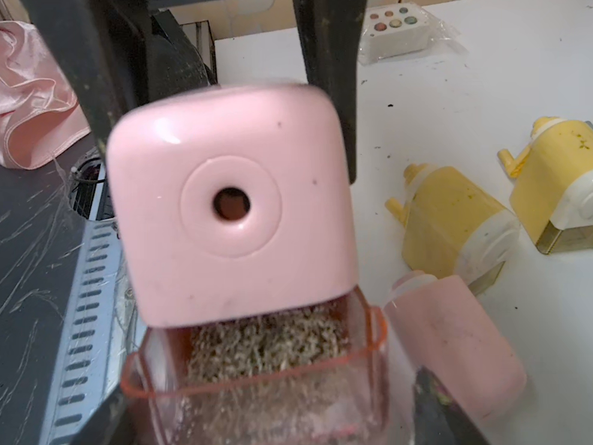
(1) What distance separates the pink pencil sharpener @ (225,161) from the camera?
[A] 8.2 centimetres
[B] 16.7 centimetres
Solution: A
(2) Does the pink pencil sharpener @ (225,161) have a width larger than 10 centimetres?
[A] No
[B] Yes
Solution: A
